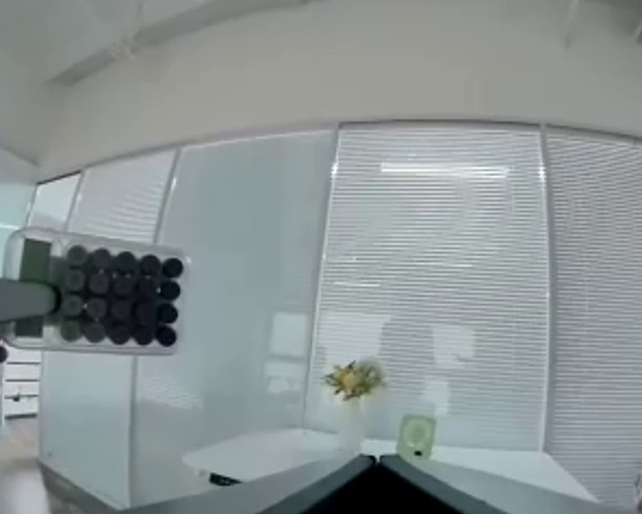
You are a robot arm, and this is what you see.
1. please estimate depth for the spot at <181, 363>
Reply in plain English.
Measured from the camera, the spot at <181, 363> is 5.5 feet away.
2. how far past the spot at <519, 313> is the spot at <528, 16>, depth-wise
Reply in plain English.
The additional distance from the camera to the spot at <528, 16>, beyond the spot at <519, 313>, is 1.1 feet.
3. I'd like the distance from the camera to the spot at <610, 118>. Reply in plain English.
The distance from the camera to the spot at <610, 118> is 3.9 feet.
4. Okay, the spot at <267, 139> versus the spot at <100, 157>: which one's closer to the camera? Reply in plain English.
Comparing how far the spot at <267, 139> and the spot at <100, 157> are from the camera, the nearer is the spot at <267, 139>.
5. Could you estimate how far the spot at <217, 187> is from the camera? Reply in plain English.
The distance from the camera to the spot at <217, 187> is 6.2 feet.
